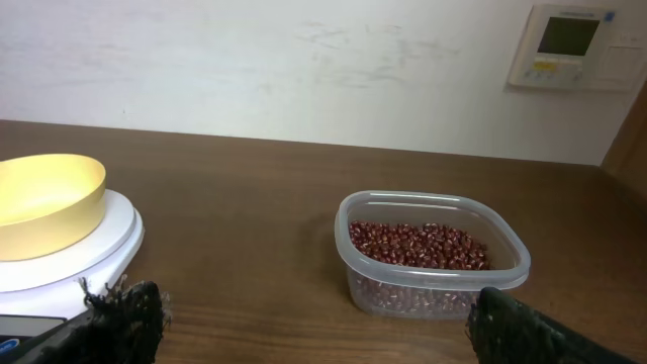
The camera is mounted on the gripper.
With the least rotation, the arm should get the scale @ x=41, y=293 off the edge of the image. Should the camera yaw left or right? Right.
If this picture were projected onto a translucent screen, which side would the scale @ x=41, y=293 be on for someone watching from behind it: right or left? Right.
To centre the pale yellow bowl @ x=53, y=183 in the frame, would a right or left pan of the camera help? Left.
